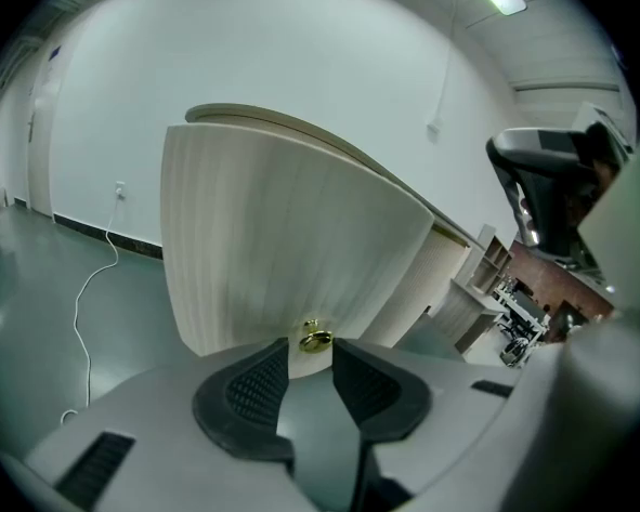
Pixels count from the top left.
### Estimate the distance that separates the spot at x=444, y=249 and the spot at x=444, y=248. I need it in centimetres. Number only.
0.6

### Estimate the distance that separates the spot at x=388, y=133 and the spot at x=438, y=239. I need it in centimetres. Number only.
64.9

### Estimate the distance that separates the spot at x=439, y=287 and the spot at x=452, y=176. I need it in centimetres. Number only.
83.8

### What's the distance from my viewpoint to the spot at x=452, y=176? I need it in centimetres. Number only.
91.9

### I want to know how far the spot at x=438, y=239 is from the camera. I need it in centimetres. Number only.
58.1

